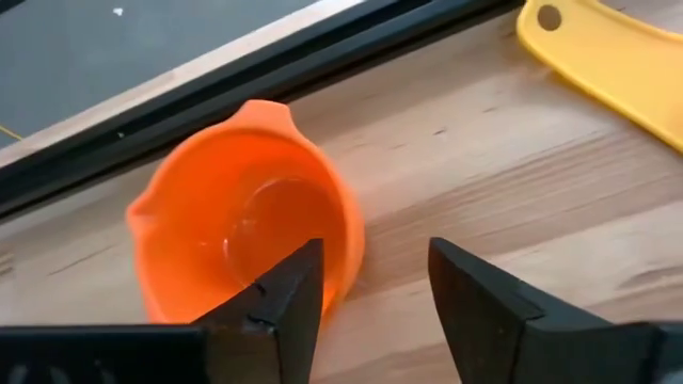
Say which is more distant from the camera: the spot at pixel <650, 261> or the spot at pixel <477, 366>. Reply in plain English.
The spot at pixel <650, 261> sits farther back.

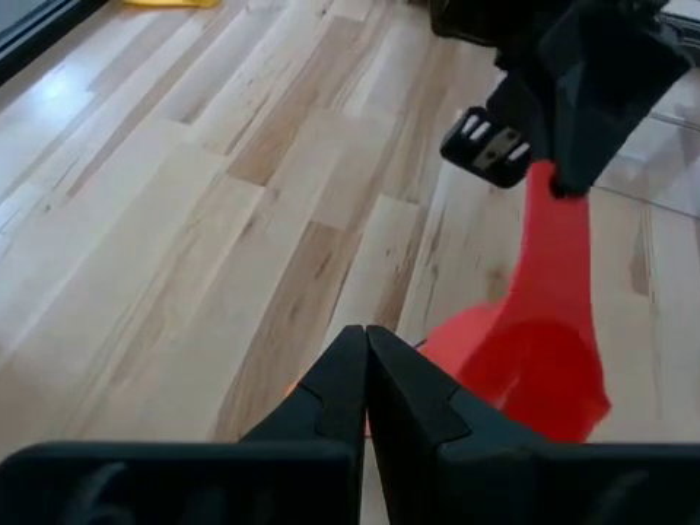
Say which is more distant from the camera: the spot at pixel <79, 79> or the spot at pixel <499, 468>. Reply in plain English.
The spot at pixel <79, 79> sits farther back.

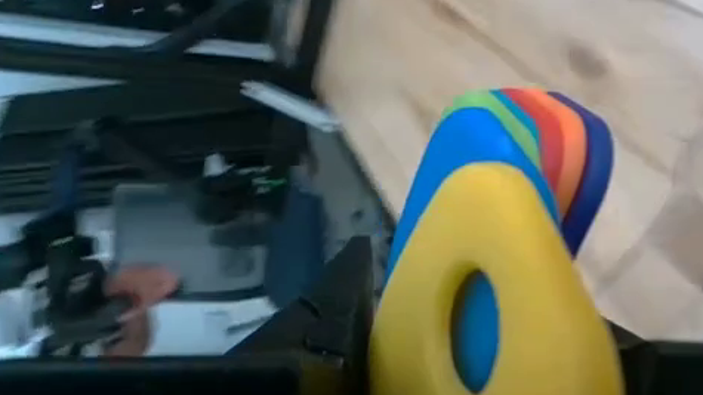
Say which is more distant from the camera: the spot at pixel <39, 49> or the spot at pixel <283, 249>. Reply in plain English.
The spot at pixel <283, 249> sits farther back.

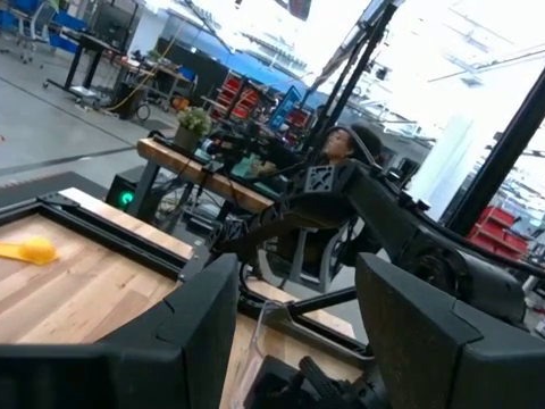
Say which is more distant from the camera: the spot at pixel <379, 278> or the spot at pixel <98, 84>. Reply in plain English.
The spot at pixel <98, 84> sits farther back.

